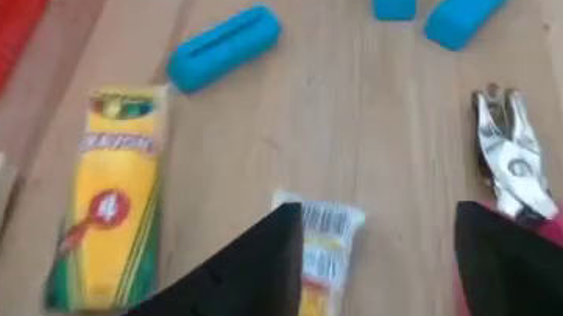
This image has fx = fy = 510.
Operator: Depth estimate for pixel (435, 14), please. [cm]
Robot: Estimated at 24.4 centimetres.
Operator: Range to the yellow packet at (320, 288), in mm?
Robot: Maybe 172 millimetres.
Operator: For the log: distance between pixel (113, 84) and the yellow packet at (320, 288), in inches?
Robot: The distance is about 5.8 inches.
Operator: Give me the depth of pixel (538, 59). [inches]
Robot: Roughly 9.2 inches from the viewpoint.
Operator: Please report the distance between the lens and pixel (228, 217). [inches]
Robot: It's about 8.3 inches away.
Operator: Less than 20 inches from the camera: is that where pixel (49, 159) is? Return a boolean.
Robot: true
